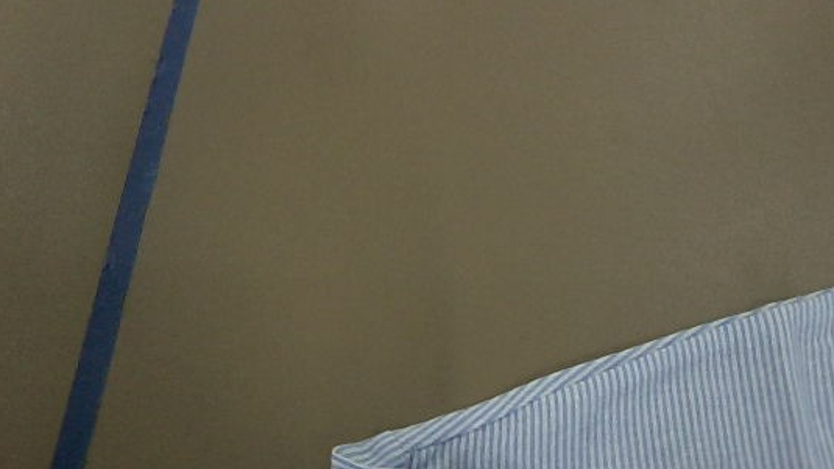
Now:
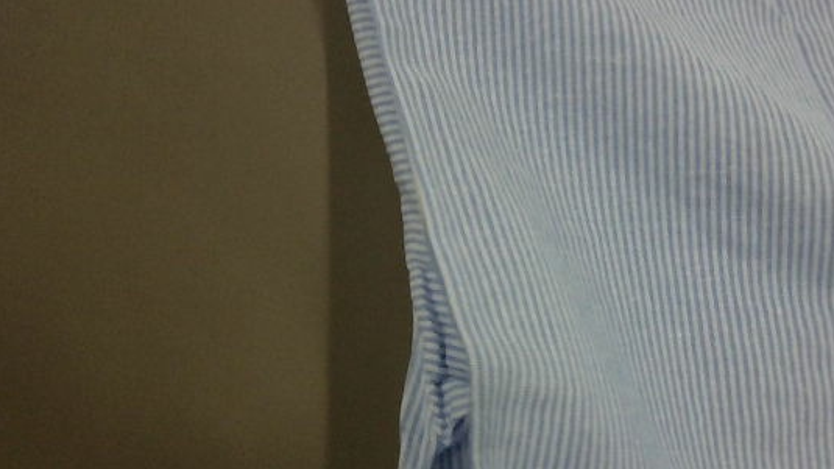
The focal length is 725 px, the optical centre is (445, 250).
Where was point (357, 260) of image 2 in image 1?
out of view
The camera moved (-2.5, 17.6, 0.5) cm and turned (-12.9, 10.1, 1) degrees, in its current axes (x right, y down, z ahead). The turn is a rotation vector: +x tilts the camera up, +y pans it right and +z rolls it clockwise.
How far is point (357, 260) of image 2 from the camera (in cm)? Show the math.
Match in image 1: out of view, so can't triangulate
Depth ~ 18.7 cm
